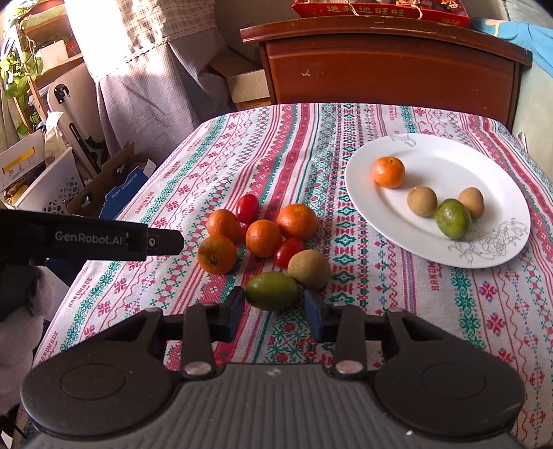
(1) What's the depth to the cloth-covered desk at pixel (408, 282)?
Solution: The cloth-covered desk at pixel (408, 282) lies at roughly 162 mm from the camera.
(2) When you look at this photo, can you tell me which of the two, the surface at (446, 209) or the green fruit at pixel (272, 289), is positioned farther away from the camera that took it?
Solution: Comparing how far the surface at (446, 209) and the green fruit at pixel (272, 289) are from the camera, the farther is the surface at (446, 209).
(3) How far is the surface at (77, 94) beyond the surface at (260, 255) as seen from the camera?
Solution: Seen from the camera, the surface at (77, 94) lies further off than the surface at (260, 255) by about 312 mm.
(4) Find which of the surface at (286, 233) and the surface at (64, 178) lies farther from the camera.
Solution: Between the surface at (64, 178) and the surface at (286, 233), the one that lies farther from the camera is the surface at (64, 178).
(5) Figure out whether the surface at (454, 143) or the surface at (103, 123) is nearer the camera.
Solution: Between the surface at (103, 123) and the surface at (454, 143), the one that comes first in depth is the surface at (454, 143).
